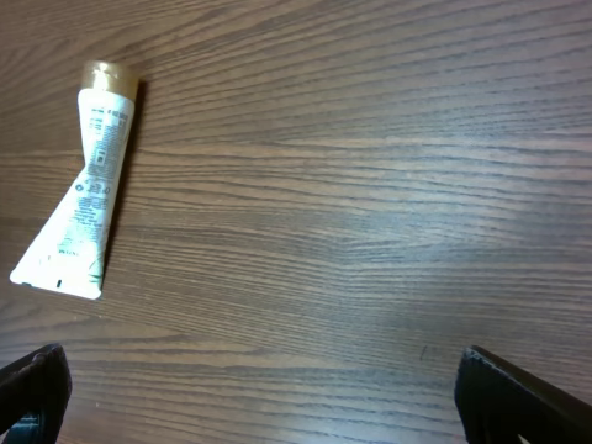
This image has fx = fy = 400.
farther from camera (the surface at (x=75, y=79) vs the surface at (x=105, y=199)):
the surface at (x=75, y=79)
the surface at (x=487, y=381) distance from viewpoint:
0.086 meters
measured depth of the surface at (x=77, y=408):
0.371 meters
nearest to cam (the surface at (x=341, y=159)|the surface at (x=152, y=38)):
the surface at (x=341, y=159)
